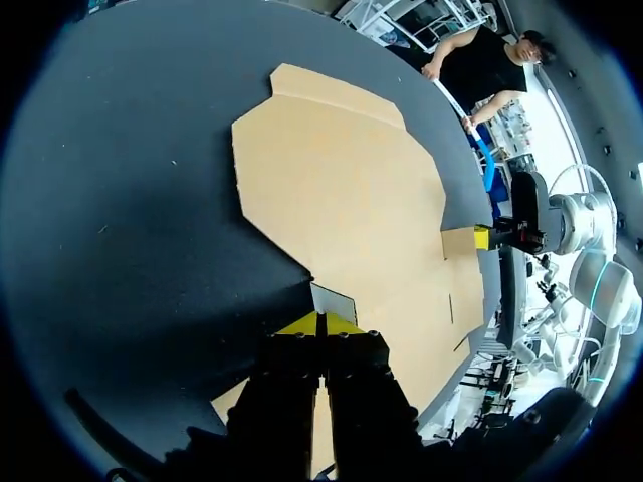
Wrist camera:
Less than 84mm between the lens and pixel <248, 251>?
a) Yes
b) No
b)
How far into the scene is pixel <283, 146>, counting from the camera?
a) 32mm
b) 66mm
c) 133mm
c)
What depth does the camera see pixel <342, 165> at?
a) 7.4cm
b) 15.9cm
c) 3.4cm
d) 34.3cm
b)
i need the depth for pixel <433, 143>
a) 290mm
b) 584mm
a)
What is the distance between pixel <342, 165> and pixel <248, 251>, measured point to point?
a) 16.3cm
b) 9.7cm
b)
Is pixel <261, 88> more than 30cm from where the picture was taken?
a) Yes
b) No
b)
